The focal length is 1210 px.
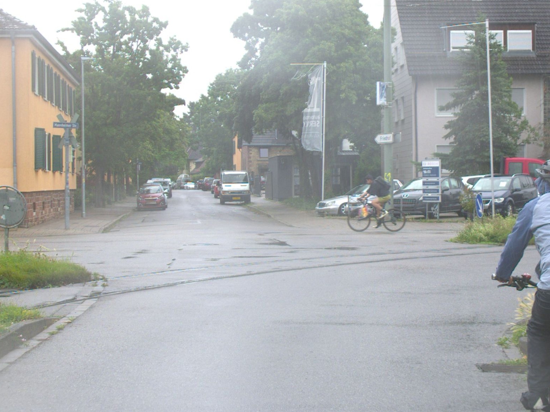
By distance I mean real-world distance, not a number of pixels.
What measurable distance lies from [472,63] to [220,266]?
38.6 m

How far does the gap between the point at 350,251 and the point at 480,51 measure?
39014 millimetres

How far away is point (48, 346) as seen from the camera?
11.1 metres

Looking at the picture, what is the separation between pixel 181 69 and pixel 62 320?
179 ft

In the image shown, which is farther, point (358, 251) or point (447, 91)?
point (447, 91)

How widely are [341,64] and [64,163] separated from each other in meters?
15.1

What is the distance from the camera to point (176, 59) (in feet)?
213

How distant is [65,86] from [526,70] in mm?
24417

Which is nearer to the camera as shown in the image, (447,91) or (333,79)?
(333,79)

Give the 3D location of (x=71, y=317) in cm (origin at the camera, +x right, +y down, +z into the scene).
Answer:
(-228, 124, 1349)

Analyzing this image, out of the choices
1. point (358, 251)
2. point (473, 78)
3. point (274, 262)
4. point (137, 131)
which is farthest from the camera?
point (137, 131)

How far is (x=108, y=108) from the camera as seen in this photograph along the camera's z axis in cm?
6688

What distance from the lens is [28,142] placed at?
135ft

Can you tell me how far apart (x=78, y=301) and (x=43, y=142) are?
89.8ft

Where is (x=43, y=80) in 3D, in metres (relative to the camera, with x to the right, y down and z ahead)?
(-8.05, -4.34, 41.89)

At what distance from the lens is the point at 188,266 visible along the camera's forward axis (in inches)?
839

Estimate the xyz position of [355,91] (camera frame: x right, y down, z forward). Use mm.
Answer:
(3842, -5409, 57352)

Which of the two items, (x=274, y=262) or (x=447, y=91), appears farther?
(x=447, y=91)

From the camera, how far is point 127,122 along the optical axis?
67435 mm

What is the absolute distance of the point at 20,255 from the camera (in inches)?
734

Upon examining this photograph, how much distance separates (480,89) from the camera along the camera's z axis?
56750mm

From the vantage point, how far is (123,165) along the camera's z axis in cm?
7310

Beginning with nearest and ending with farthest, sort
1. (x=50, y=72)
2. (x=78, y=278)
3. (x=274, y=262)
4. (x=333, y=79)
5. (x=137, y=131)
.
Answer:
(x=78, y=278), (x=274, y=262), (x=50, y=72), (x=333, y=79), (x=137, y=131)
